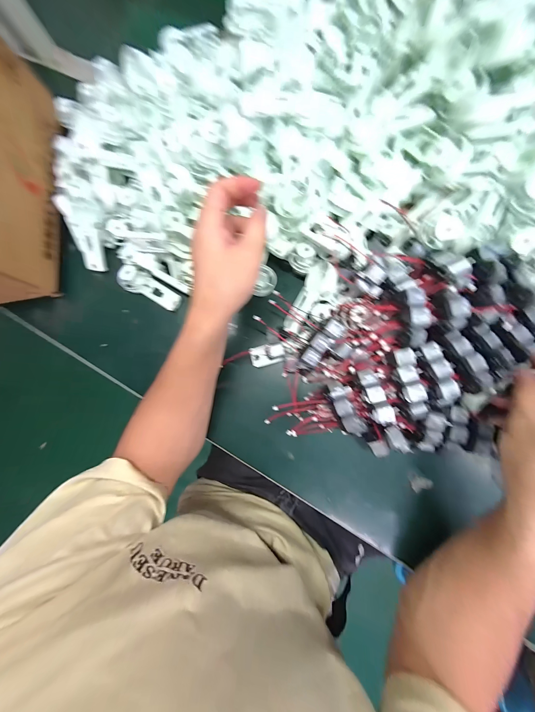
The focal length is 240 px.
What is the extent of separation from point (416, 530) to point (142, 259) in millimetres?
506

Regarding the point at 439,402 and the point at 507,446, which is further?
the point at 439,402

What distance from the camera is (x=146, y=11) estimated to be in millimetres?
589

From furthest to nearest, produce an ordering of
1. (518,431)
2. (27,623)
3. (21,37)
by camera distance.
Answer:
(21,37), (518,431), (27,623)

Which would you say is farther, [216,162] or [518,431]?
[216,162]

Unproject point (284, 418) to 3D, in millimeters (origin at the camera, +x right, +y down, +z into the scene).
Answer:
(24, 91, 352)

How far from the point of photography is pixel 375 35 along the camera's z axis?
27.8cm

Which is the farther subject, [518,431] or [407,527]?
[407,527]

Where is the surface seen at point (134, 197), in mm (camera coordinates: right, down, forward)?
(-182, -217, 330)

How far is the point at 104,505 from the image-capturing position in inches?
8.68

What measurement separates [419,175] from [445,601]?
16.84 inches

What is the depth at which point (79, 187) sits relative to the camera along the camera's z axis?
13.92 inches

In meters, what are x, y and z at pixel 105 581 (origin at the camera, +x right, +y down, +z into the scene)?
(-0.123, 0.172, 0.185)

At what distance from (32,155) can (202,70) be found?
278mm

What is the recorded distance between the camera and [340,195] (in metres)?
0.289

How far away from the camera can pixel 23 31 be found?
1.334 feet

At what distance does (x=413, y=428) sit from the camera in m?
0.278

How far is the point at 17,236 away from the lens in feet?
1.024

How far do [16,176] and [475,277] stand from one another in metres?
0.567

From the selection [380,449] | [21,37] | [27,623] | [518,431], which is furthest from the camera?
[21,37]

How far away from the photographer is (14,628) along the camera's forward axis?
0.141 meters

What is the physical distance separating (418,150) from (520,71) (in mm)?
97

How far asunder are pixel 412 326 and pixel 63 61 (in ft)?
2.451
